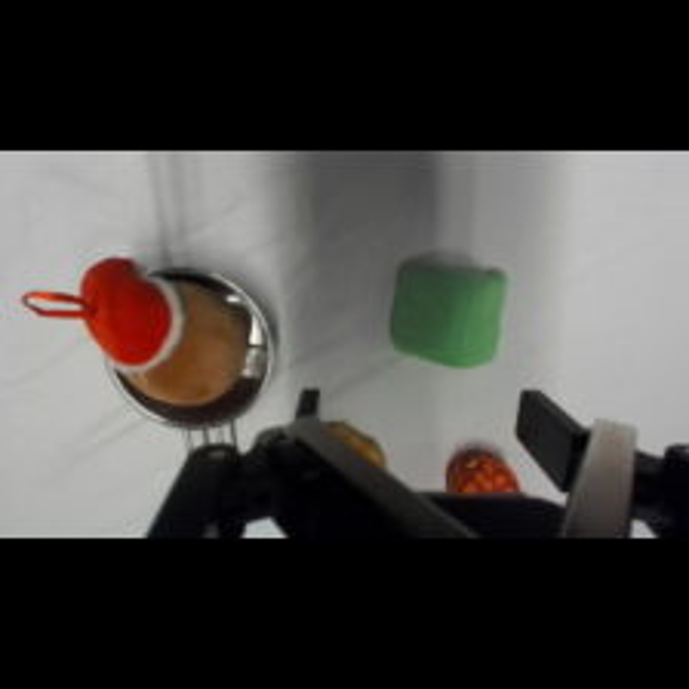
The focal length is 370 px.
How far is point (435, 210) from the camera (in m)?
0.322
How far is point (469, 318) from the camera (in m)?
0.297
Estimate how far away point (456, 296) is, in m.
0.295
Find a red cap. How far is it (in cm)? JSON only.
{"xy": [127, 309], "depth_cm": 23.0}
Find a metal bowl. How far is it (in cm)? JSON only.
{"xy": [259, 352], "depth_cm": 32.4}
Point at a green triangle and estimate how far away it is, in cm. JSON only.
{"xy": [447, 312], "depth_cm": 30.1}
